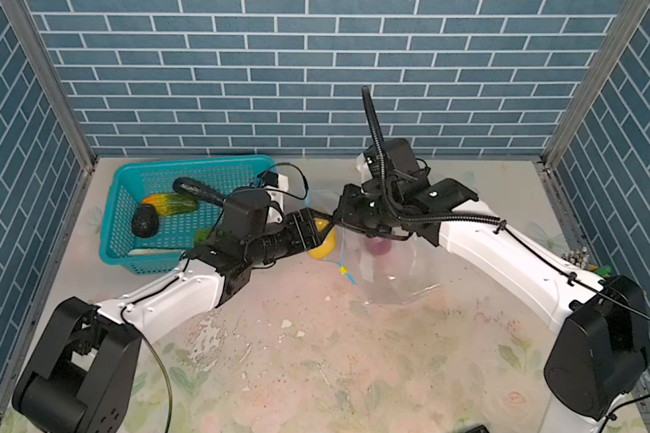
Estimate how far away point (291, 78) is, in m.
1.089
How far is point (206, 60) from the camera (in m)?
1.050
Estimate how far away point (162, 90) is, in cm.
111.2
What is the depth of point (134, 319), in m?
0.501
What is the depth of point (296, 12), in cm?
96.4
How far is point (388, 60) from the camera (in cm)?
105.0
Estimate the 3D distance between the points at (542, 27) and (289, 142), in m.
0.610
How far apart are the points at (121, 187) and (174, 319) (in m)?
0.577
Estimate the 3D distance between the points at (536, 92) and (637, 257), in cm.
41.6
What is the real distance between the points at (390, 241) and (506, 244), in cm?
47.3
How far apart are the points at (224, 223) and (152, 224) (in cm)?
41.5
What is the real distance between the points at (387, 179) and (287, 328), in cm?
42.3
